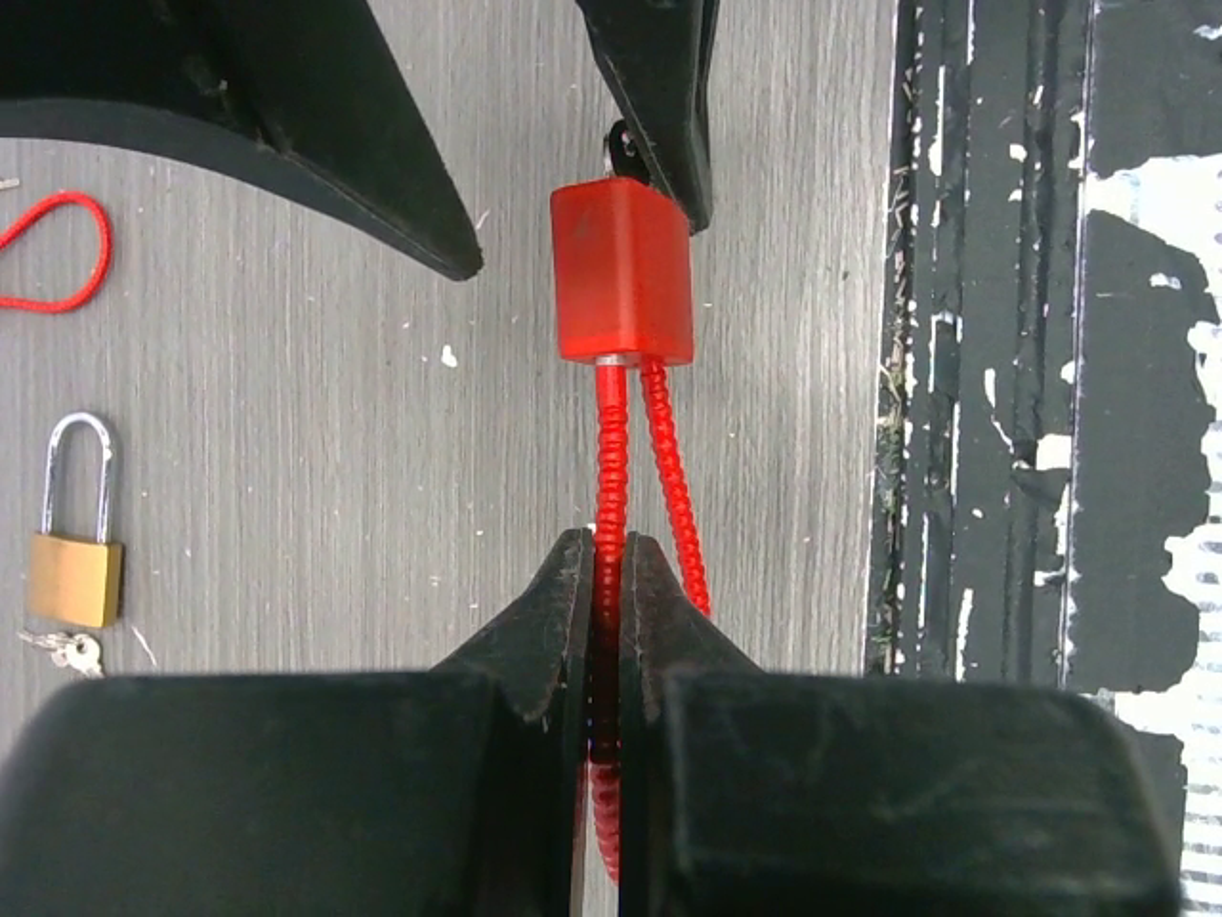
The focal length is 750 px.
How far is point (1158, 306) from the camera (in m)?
0.267
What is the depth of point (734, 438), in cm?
31.4
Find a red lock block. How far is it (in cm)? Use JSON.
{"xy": [621, 243], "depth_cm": 12.8}
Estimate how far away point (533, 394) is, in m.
0.339
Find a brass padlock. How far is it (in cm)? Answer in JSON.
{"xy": [73, 572], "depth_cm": 40.0}
